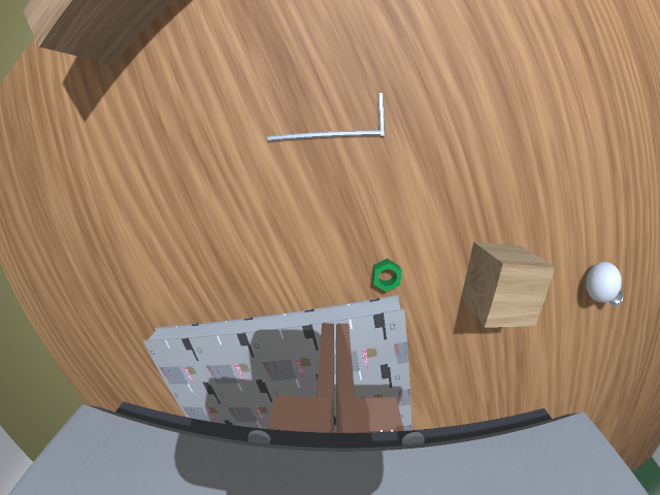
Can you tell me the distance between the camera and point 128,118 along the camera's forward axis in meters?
0.19

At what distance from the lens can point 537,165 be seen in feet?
0.63

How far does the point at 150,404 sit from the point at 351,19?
1.361 feet

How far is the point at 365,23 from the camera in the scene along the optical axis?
0.547 ft

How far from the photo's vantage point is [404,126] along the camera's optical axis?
189mm

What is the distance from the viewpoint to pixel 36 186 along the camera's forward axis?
0.20 metres

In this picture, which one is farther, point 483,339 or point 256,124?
point 483,339

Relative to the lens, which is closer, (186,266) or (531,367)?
(186,266)

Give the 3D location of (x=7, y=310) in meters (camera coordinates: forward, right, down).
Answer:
(1.005, -1.805, 0.355)

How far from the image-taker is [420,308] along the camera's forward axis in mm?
230

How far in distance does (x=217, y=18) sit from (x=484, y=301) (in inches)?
10.74

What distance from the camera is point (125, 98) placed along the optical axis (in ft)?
0.59

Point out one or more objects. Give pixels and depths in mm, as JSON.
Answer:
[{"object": "block", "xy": [505, 285], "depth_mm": 174}, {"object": "bulb", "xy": [604, 284], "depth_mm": 190}, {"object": "hex key", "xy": [339, 132], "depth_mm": 188}, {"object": "nut", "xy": [390, 282], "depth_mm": 218}, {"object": "book", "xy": [281, 360], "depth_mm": 220}]

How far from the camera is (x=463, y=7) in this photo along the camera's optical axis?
15.8cm

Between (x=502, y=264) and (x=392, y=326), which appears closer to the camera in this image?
(x=502, y=264)

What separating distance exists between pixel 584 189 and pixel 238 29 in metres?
0.30

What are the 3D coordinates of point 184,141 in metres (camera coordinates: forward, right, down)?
(0.193, -0.104, -0.075)

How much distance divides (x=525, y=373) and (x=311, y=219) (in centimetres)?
26.7
